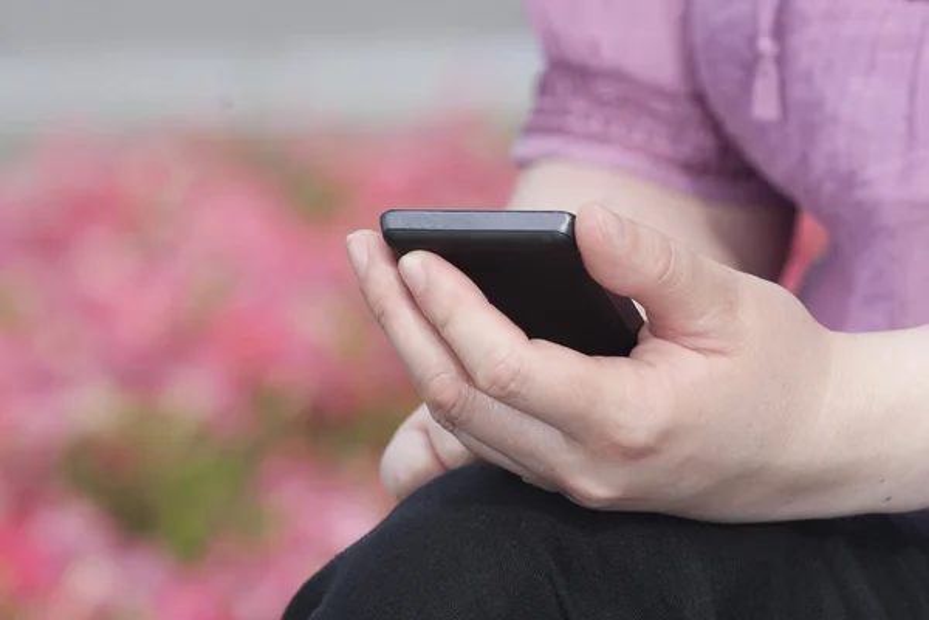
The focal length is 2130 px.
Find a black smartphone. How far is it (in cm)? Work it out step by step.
Position in the image: (524, 272)
Endpoints: (394, 210), (635, 334)
Span in the image = √((635 − 394)² + (334 − 210)²) = 271 px
Actual span ≈ 9.0 cm
Depth = focal length × actual span ÷ span in the image = 2130 × 9.0 ÷ 271 = 70.7 cm
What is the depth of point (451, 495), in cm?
77.2
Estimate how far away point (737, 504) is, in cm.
75.3
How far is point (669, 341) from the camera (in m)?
0.72
